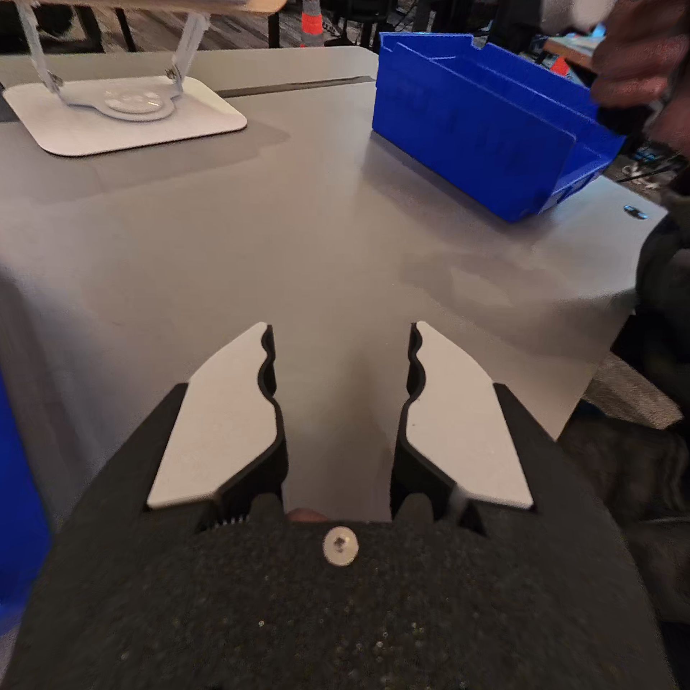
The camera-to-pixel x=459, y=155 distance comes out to 37 centimeters.
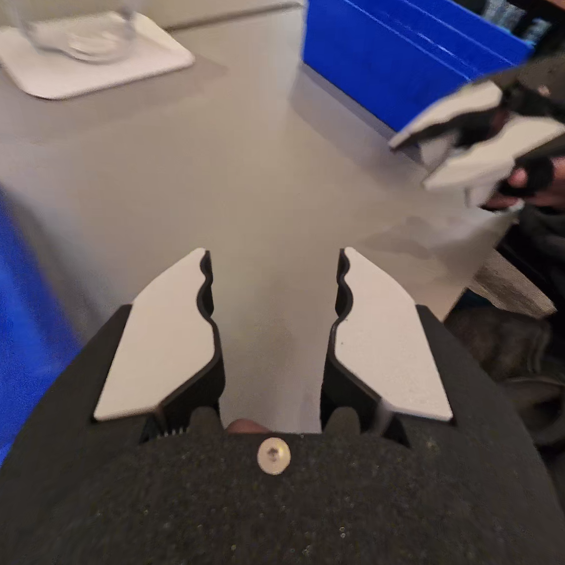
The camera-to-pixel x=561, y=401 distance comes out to 27 centimeters.
